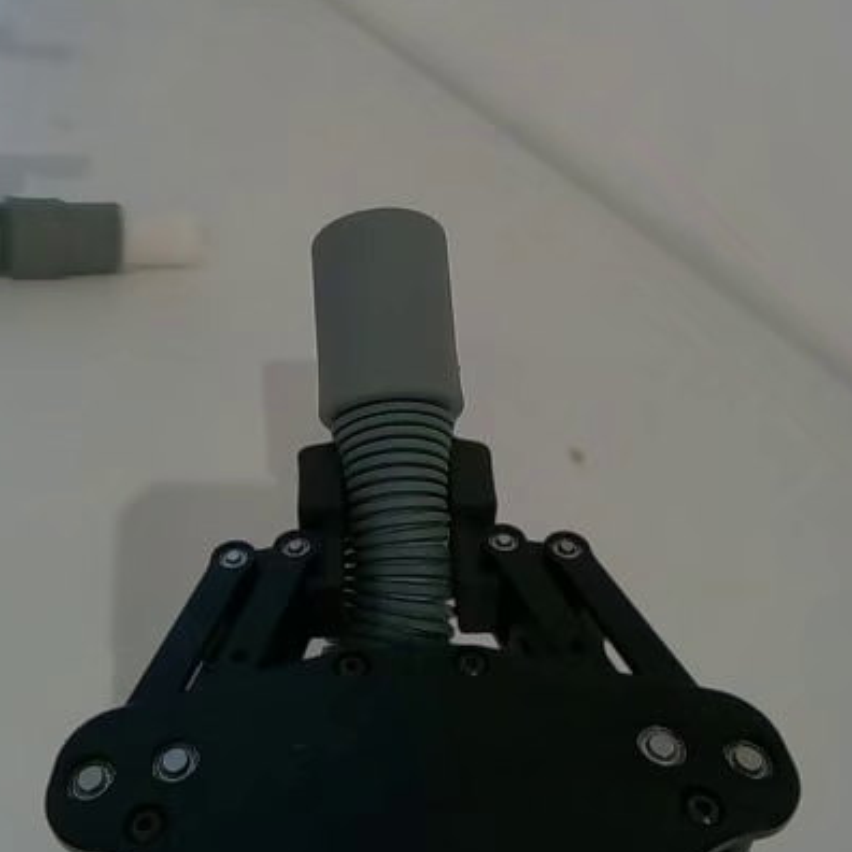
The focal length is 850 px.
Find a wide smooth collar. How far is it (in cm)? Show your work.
Position in the image: (384, 313)
Endpoints: (316, 320), (453, 309)
Apparent span = √((453 − 316)² + (320 − 309)²) = 137 px
True span ≈ 2.8 cm
Depth = focal length × true span ÷ apparent span = 850 × 2.8 ÷ 137 = 17.4 cm
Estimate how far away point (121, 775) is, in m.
0.100
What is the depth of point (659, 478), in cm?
31.9
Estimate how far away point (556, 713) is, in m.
0.107
